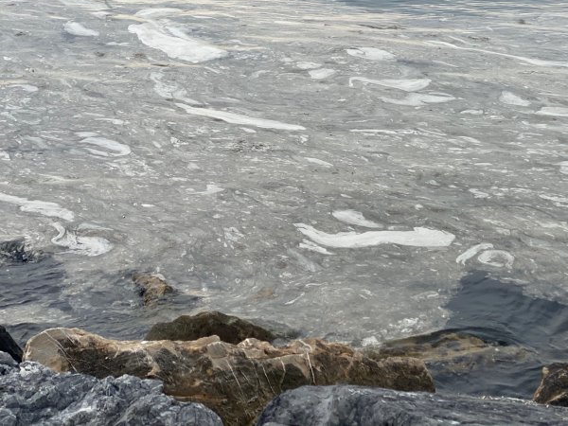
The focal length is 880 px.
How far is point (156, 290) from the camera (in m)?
4.902
